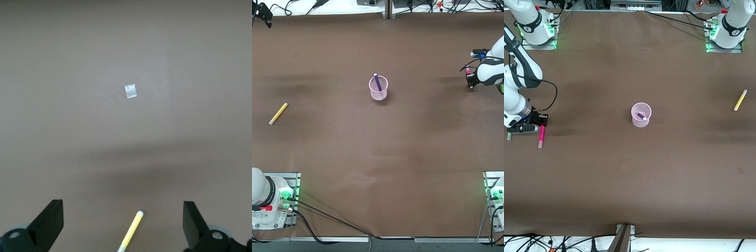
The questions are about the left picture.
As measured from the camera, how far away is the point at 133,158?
0.49m

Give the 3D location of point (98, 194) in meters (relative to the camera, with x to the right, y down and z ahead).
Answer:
(-0.067, 0.171, 0.509)

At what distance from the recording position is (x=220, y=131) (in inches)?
18.66

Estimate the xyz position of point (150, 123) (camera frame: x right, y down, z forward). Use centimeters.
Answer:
(6.0, -0.7, 48.5)

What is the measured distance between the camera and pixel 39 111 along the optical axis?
50.4cm

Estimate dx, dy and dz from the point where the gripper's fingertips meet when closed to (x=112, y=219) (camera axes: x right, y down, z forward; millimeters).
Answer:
(-33, 173, 348)

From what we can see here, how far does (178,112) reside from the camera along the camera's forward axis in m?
0.48

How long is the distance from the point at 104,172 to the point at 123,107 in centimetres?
16.5

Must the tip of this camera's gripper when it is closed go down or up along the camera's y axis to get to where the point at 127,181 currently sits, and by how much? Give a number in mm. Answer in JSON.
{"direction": "down", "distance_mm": 74}

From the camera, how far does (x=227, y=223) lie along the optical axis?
0.49 m

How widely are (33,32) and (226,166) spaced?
560 mm

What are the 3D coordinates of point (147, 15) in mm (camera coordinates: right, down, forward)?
(50, -255, 466)

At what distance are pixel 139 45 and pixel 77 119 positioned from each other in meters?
0.23

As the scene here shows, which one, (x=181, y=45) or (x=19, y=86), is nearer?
(x=181, y=45)

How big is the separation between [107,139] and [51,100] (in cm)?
16.4

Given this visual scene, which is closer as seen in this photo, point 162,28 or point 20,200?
point 162,28

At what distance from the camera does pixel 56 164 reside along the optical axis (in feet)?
1.68

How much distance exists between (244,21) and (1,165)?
0.68 meters

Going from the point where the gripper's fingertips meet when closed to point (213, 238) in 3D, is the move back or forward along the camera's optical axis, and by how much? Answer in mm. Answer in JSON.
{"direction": "back", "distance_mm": 66}

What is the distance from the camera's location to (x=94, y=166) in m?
0.50

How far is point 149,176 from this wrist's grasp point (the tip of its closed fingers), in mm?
342

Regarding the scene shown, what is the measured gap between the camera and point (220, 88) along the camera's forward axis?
0.47 m

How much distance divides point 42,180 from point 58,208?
41.5 cm

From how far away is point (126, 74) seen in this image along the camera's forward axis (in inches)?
18.93
